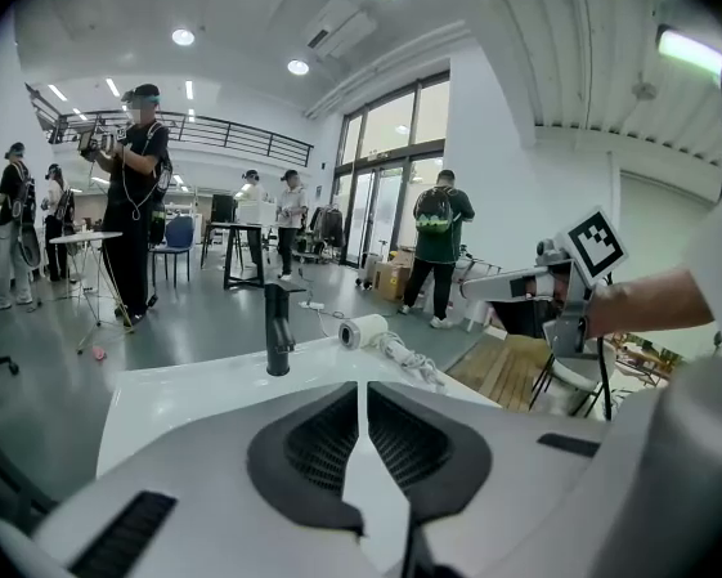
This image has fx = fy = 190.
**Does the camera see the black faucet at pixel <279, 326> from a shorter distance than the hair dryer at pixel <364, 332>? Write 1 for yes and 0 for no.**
1

